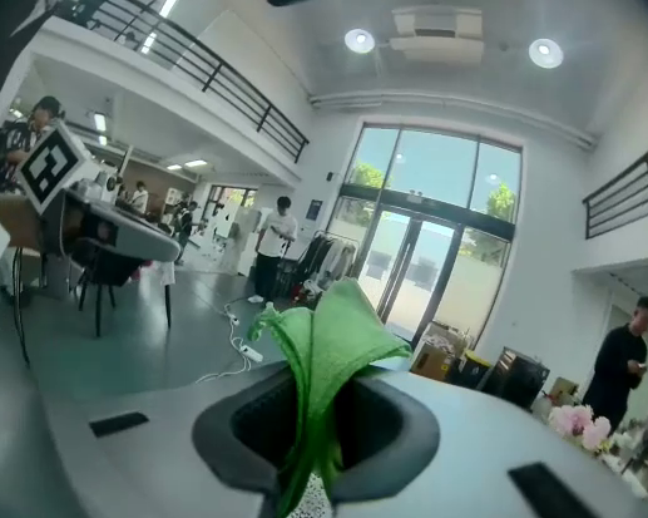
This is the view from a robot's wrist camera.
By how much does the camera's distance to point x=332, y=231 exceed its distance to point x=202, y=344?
2.55 meters

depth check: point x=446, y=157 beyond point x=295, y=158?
nope

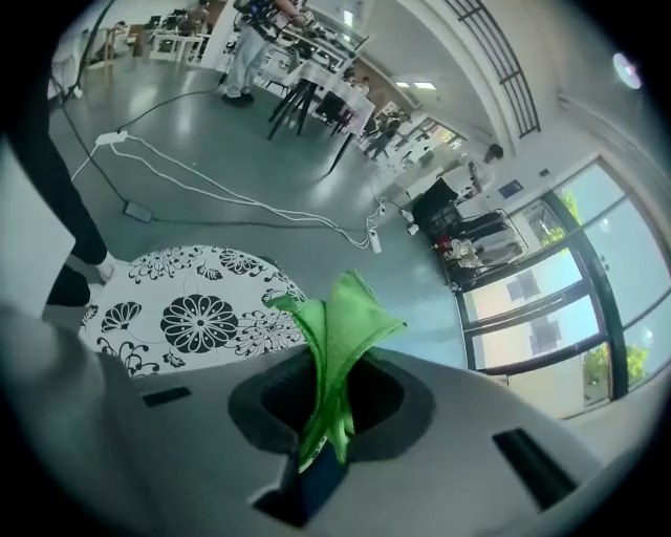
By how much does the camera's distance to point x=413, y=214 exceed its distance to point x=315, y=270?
1.38 meters

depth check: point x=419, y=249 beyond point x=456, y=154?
nope

